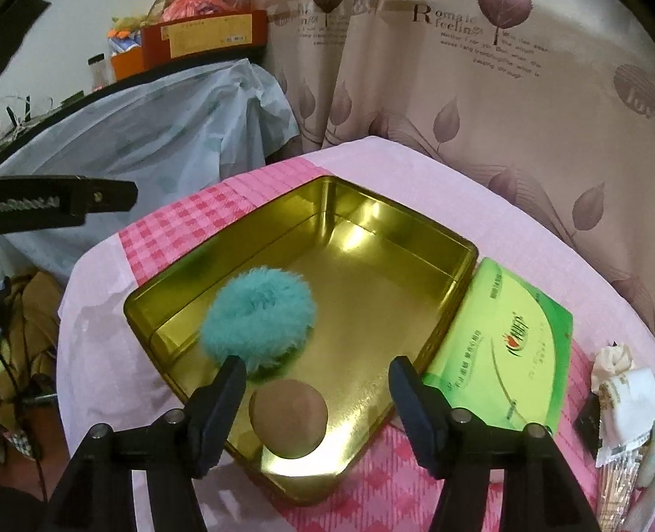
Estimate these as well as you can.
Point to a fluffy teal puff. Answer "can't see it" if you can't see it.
x=259, y=317
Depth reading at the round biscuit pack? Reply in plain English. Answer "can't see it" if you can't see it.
can't see it
